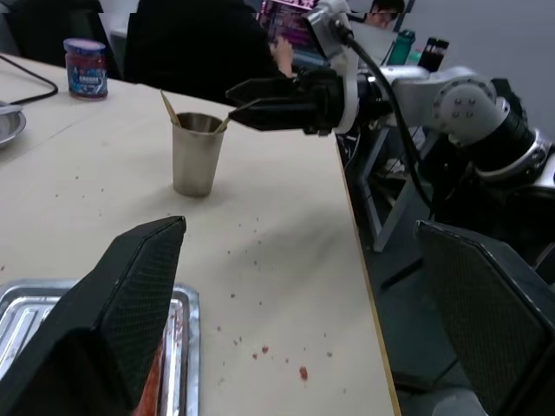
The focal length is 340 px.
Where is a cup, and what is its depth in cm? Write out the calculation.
Pixel: (195, 156)
Edges: (183, 194), (202, 114)
Size in the image = sqrt((202 - 183)^2 + (194 - 114)^2) = 82 px
Physical size ≈ 9.5 cm
Depth = focal length * physical size / size in the image = 340 * 9.5 / 82 = 39.4 cm
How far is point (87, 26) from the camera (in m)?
0.982
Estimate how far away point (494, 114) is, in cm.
31.1
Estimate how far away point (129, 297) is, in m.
0.065
